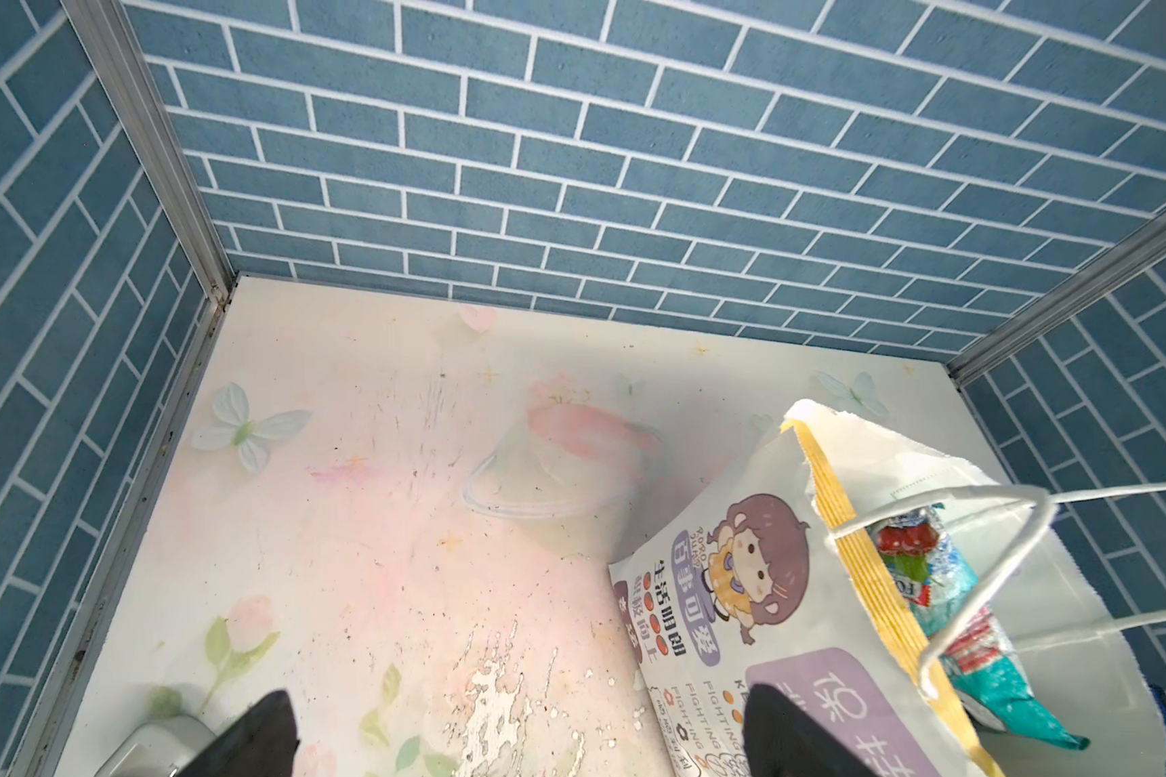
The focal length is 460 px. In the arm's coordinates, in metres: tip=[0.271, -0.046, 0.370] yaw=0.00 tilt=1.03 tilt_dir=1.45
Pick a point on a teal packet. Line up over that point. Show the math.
Teal packet: at (924, 563)
Spot straight below the gripper: (427, 739)
Error right in the picture ~ 0.294 m
Error up in the picture ~ 0.086 m
Picture right, in the arm's axes = (cos(yaw), sin(yaw)) = (cos(0.00), sin(0.00)) = (1.000, 0.000)
Picture up, in the arm's axes = (-sin(yaw), cos(yaw)) = (0.000, 1.000)
Move = error right * picture right + error up * picture up = 0.294 * (1.000, 0.000) + 0.086 * (0.000, 1.000) = (0.294, 0.086) m
Target = tip + move = (0.271, -0.046) + (0.294, 0.086) = (0.565, 0.040) m
Length of the move = sqrt(0.294**2 + 0.086**2) = 0.306 m
Lined up before the move (within 0.02 m)? 0.306 >= 0.02, so no
